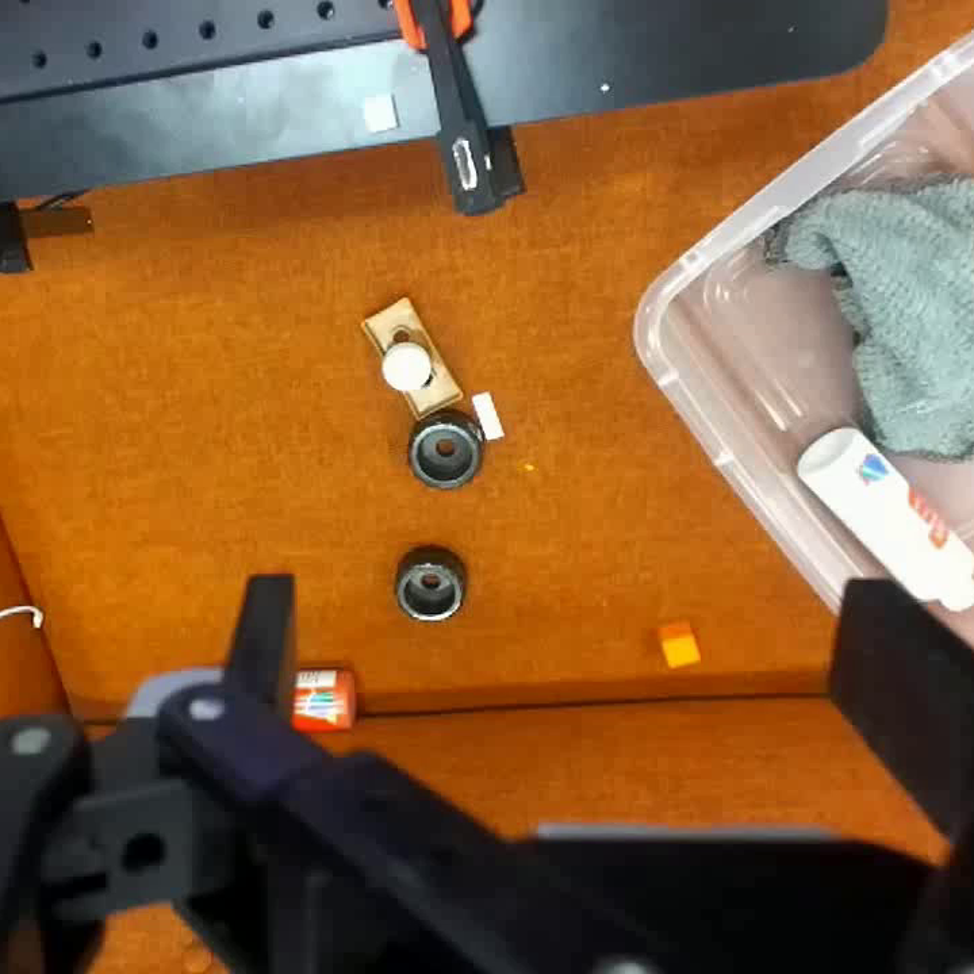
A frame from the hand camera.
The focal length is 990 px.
The span of the white bottle at x=879, y=513 from edge to edge is 5.1 cm.
The straight-line distance between the grey cloth at x=916, y=310 and the white bottle at x=879, y=513 is 14.9 cm.
The span of the white bottle at x=879, y=513 along its longest direction is 17.4 cm.
A string stretched from the white round knob at x=409, y=367 to the orange cube at x=677, y=647 would measure 33.0 cm.
